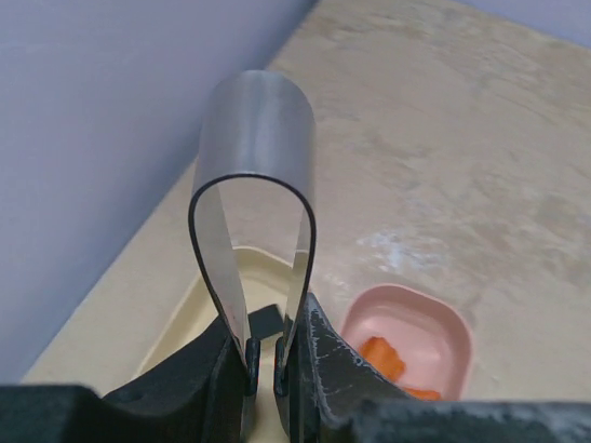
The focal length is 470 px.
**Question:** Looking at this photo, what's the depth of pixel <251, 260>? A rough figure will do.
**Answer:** 398 mm

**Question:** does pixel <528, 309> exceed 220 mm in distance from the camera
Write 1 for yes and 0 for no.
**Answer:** 1

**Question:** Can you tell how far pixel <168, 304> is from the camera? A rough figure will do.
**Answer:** 410 mm

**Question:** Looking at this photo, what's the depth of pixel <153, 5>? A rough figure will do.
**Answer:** 372 mm

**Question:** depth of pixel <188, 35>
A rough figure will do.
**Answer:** 425 mm

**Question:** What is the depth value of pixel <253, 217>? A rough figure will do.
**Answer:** 444 mm

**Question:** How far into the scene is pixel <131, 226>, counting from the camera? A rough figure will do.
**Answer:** 454 mm

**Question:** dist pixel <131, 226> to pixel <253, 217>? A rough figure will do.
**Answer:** 121 mm

